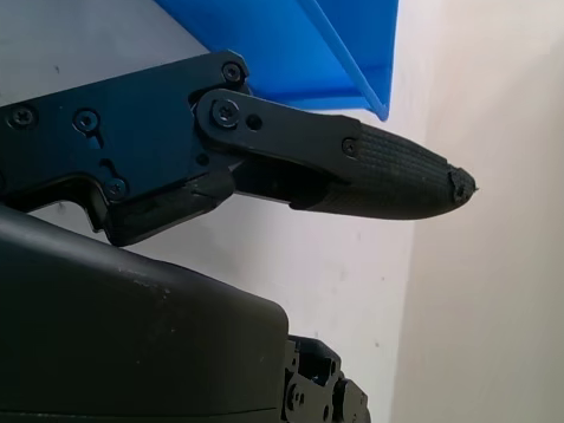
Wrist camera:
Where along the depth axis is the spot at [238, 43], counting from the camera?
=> 0.215 m, roughly.
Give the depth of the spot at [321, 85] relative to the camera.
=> Close to 0.237 m.
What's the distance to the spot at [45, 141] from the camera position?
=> Around 0.070 m.
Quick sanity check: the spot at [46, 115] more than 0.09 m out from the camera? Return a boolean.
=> False
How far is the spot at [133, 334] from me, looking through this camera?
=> Maybe 0.064 m.
